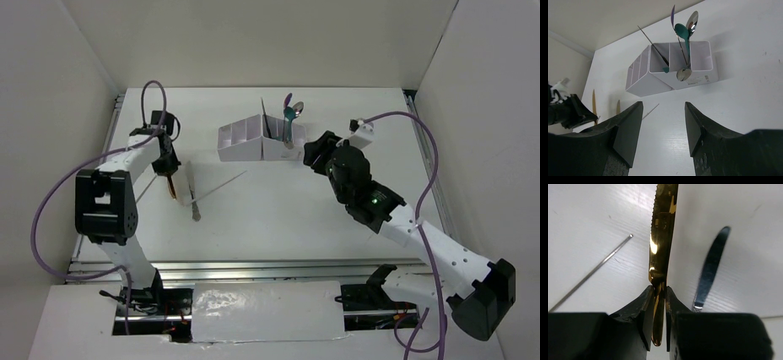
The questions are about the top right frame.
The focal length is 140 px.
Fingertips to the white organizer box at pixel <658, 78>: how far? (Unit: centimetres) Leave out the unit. 24.7
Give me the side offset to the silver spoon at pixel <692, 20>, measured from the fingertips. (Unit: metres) 0.064 right
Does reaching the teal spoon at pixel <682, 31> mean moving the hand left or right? right
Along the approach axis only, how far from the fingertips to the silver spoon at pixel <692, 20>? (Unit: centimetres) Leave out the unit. 28.2
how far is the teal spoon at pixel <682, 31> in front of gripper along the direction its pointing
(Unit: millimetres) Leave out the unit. 262
